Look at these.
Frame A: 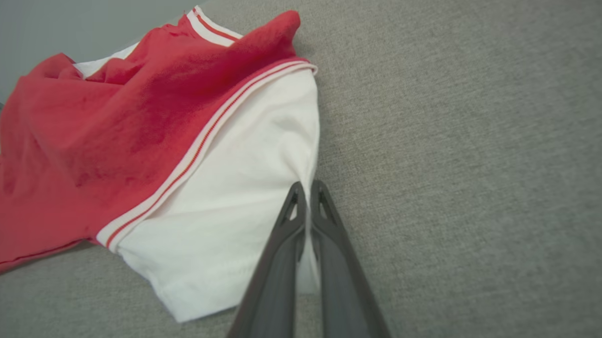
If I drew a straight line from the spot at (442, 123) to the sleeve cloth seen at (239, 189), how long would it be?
10.3 cm
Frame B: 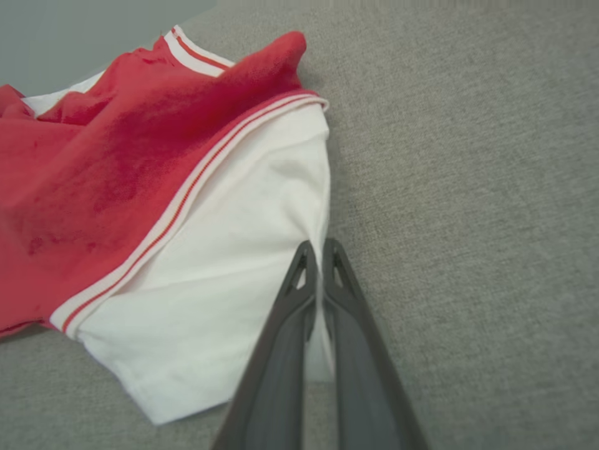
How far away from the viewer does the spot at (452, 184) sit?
11.7 cm
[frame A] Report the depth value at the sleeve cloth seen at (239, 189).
12.1 cm
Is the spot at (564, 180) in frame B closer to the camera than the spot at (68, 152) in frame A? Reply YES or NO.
YES
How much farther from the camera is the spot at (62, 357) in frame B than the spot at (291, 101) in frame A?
2.4 cm
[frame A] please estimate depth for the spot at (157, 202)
13.4 cm
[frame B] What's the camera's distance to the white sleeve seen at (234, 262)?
12.2 cm
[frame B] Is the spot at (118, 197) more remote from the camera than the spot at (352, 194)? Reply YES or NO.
YES
